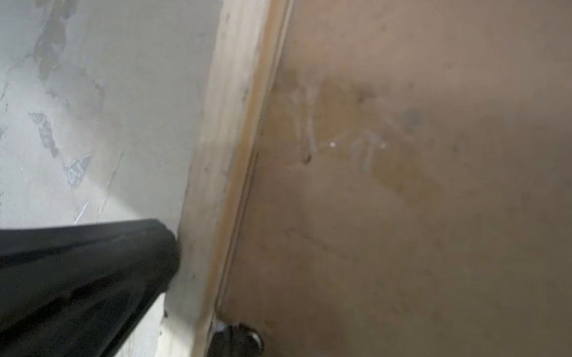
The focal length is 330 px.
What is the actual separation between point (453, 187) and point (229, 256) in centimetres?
6.7

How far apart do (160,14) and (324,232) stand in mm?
96

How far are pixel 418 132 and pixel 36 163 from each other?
0.206m

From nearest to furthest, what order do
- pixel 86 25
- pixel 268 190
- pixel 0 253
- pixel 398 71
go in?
1. pixel 0 253
2. pixel 398 71
3. pixel 268 190
4. pixel 86 25

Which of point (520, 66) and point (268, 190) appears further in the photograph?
point (268, 190)

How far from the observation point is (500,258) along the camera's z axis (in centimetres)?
7.6

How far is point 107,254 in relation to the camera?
0.077 meters

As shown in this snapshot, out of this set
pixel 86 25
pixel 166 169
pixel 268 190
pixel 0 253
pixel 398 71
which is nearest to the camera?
pixel 0 253

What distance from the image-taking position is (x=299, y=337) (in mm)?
101

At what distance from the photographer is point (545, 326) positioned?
0.074 metres

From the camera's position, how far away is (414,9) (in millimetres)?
78

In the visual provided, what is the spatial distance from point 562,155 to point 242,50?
2.88 inches

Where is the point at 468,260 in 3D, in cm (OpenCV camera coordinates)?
(3.8, 1.6, 7.9)

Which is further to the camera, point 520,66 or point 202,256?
point 202,256

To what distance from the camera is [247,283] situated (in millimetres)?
109

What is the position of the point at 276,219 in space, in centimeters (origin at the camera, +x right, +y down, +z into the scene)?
(-0.4, 1.1, 10.1)

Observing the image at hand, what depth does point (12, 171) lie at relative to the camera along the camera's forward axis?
19.8cm

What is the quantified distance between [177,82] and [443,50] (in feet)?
0.276

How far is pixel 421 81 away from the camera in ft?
0.260

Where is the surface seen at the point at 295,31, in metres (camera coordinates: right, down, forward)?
(0.002, -0.038, 0.091)

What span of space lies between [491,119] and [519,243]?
0.023m

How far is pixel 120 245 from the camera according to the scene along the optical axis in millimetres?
82

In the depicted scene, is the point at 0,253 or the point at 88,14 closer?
the point at 0,253
